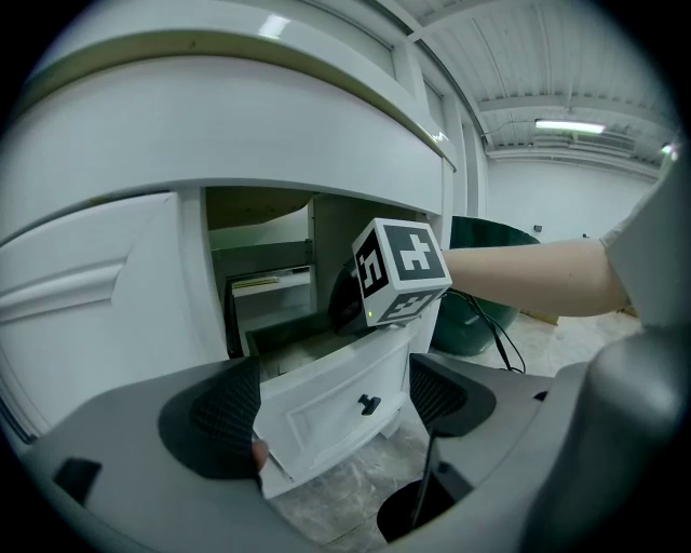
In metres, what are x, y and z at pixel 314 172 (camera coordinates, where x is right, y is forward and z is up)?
(-0.019, 0.092, 0.067)

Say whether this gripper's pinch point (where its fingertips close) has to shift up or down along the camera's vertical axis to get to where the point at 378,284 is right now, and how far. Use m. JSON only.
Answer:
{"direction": "up", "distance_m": 0.047}

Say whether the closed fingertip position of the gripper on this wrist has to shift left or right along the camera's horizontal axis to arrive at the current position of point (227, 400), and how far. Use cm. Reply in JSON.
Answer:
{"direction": "left", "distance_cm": 5.5}

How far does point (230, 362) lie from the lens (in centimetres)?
6.6

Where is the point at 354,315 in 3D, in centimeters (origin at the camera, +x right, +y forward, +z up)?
(1.4, 22.0, -5.4)

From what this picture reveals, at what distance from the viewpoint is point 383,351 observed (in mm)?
188

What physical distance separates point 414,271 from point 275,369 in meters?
0.296

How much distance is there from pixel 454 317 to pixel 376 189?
28.93 inches

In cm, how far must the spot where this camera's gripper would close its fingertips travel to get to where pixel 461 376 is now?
7.2

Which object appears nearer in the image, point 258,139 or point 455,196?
point 258,139

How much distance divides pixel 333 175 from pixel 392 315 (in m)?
0.127

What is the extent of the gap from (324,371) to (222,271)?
45.2 cm

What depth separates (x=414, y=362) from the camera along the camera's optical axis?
0.260ft

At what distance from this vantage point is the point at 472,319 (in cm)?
59.3

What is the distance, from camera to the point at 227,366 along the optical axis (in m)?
0.061

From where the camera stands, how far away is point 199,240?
0.240 ft

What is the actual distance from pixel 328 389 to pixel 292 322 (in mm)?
235

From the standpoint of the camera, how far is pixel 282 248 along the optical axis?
502 millimetres

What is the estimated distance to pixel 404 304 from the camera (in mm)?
130

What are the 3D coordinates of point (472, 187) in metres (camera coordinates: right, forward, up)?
(1.979, 1.953, 1.388)

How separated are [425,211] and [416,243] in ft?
0.296

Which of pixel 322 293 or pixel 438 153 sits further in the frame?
pixel 322 293

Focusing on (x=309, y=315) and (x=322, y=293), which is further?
(x=322, y=293)

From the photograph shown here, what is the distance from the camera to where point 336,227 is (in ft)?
1.429

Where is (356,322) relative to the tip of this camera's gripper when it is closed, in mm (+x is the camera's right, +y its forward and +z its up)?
(9, 106, -8)

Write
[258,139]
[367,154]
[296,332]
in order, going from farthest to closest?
[296,332] → [367,154] → [258,139]

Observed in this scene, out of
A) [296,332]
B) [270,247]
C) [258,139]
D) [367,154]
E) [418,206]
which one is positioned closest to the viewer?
[258,139]
